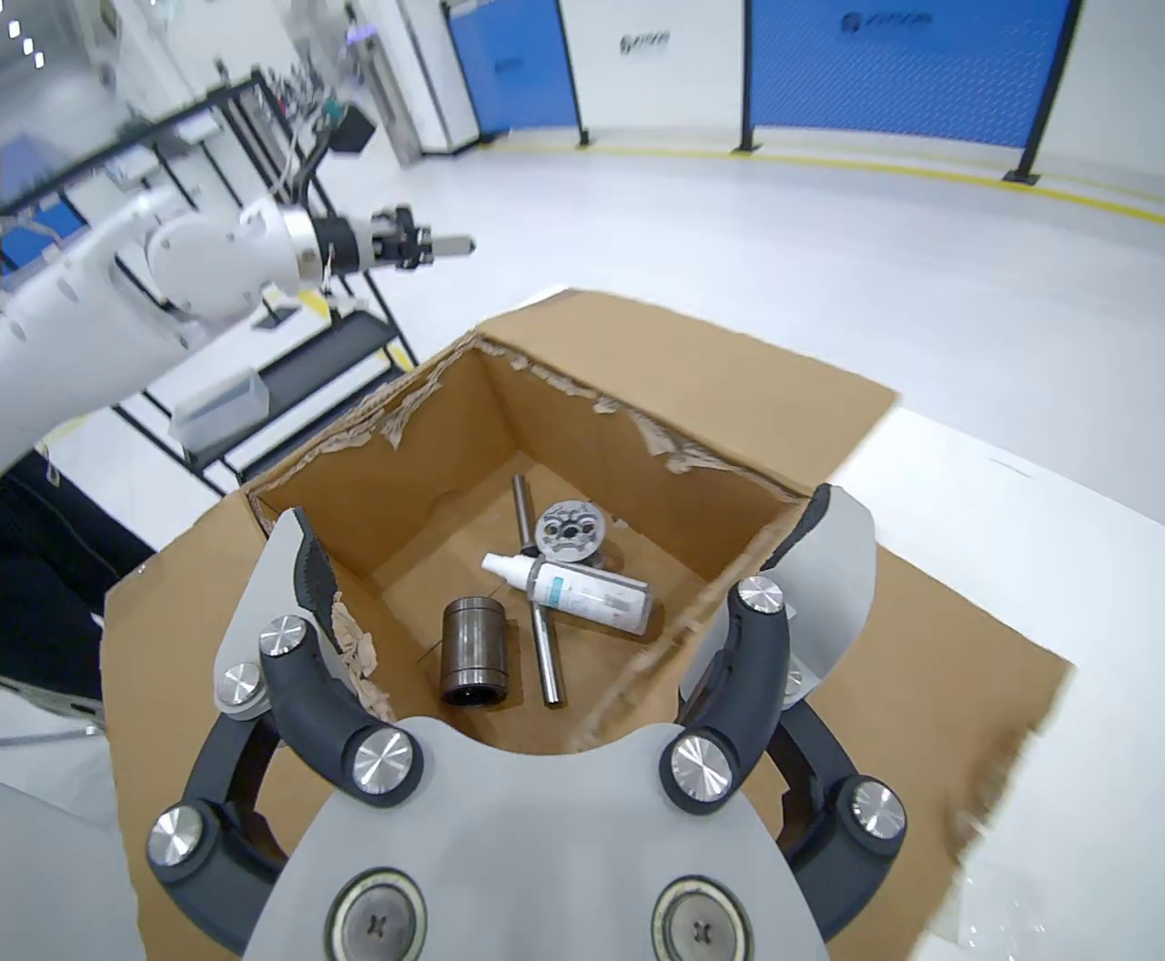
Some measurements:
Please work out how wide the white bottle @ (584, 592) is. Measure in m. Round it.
0.04 m

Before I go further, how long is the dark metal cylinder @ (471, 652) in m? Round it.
0.08 m

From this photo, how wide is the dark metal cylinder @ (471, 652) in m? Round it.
0.05 m

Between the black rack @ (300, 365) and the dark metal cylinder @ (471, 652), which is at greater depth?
the black rack

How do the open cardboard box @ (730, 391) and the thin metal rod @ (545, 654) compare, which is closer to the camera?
the open cardboard box

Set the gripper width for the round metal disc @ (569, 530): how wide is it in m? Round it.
0.06 m

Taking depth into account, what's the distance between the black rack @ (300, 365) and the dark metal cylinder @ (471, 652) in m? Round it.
1.38 m

